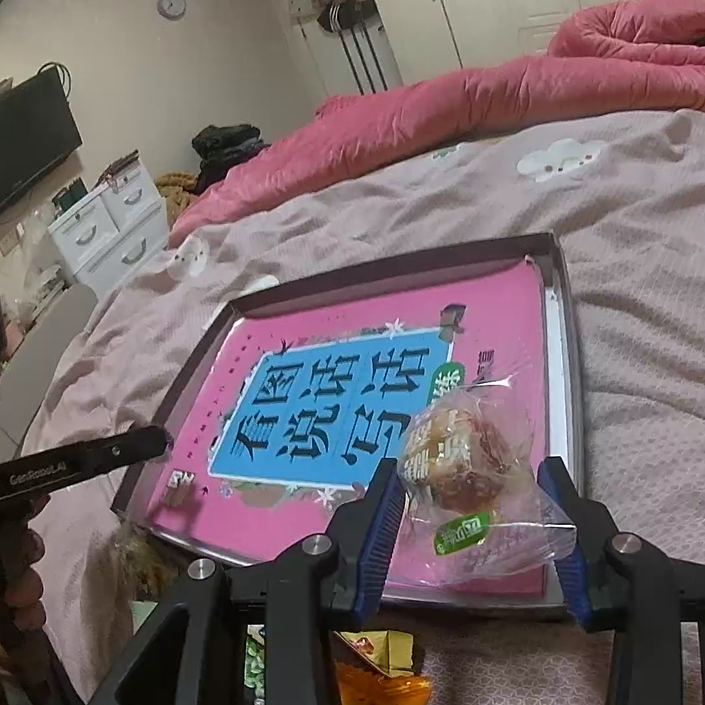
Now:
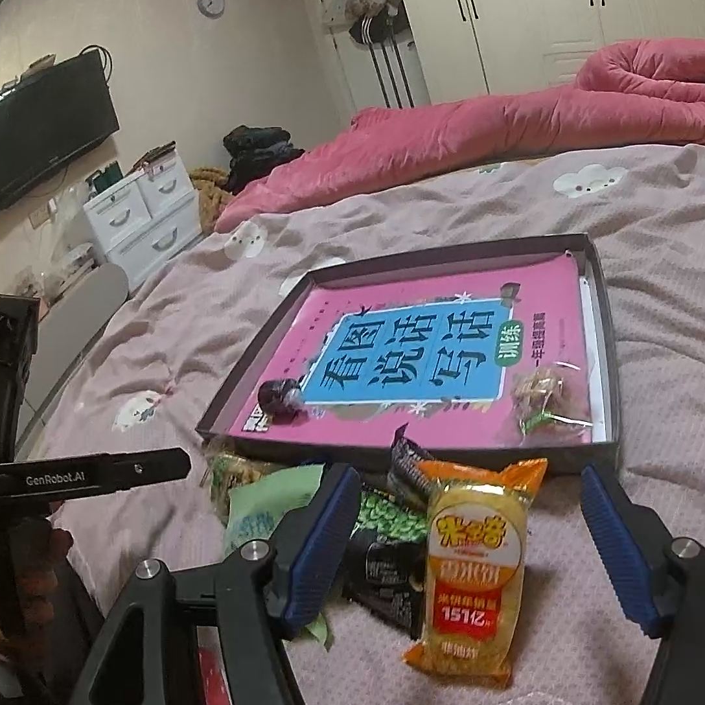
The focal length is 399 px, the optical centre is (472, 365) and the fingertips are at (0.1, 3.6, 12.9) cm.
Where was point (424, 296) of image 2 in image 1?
[350, 327]
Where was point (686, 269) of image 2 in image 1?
[689, 278]
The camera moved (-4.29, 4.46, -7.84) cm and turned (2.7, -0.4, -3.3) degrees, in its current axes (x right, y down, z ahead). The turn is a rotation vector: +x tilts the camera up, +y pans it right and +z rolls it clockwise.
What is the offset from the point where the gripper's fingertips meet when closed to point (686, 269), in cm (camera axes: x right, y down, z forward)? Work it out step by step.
In image 1: (689, 278)
Lens distortion: too large to triangulate
Estimated depth ~ 28.5 cm
Right of the camera ~ 17.4 cm
Down from the camera ~ -7.9 cm
Offset = (right, down, depth) - fingertips = (17.4, -7.9, 28.5) - (0.1, 3.6, 12.9) = (17.3, -11.5, 15.6) cm
Is that point where the fingertips would close? no
